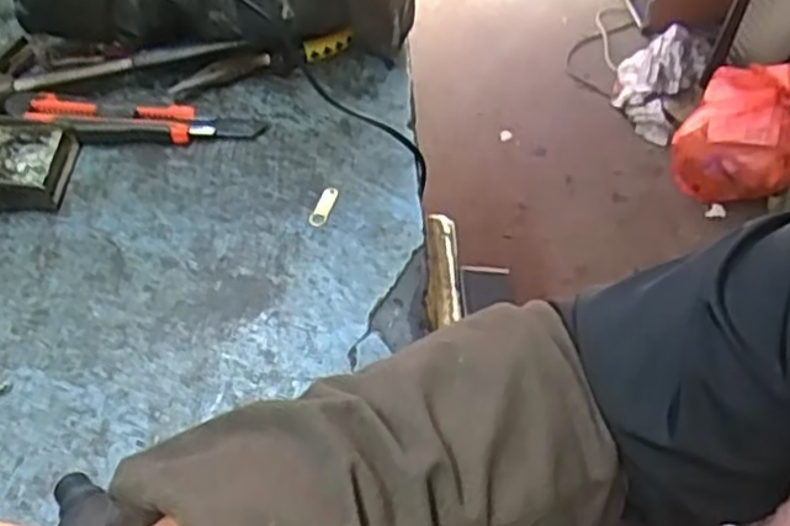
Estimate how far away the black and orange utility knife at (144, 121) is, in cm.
58.4
